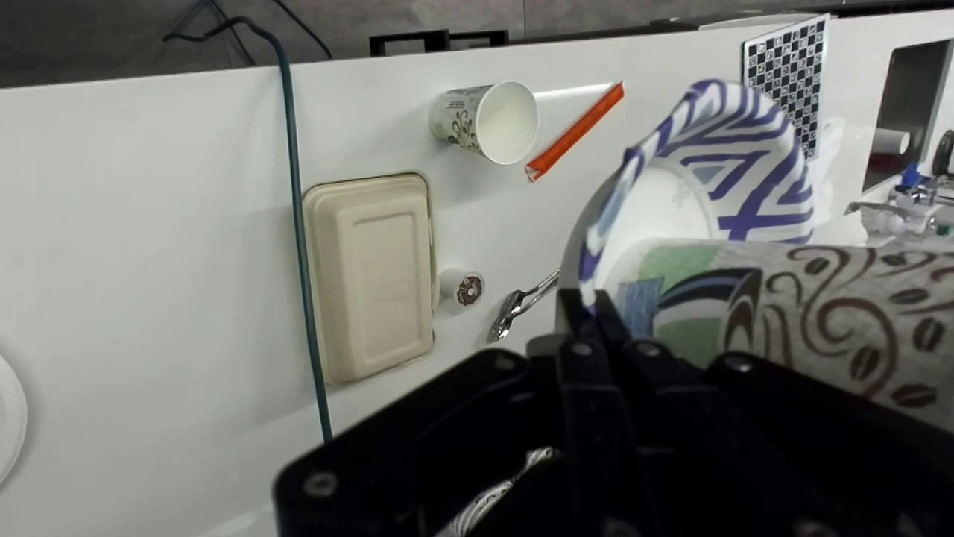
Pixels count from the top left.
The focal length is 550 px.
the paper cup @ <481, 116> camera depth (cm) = 60.4
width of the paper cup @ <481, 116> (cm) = 7.6
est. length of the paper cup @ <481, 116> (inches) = 4.8
